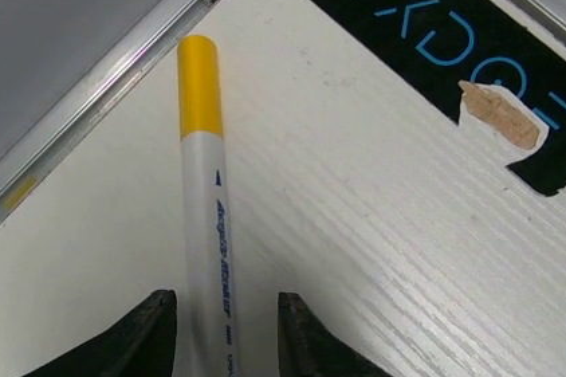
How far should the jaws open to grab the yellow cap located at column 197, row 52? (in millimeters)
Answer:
12 millimeters.
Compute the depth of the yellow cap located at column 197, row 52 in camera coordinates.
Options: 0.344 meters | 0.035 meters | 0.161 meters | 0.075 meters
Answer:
0.161 meters
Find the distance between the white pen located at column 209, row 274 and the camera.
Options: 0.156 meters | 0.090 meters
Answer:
0.156 meters
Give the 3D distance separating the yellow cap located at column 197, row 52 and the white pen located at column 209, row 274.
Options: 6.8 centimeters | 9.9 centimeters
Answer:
6.8 centimeters
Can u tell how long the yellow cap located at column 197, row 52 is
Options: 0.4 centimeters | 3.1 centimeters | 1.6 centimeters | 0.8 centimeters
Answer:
3.1 centimeters
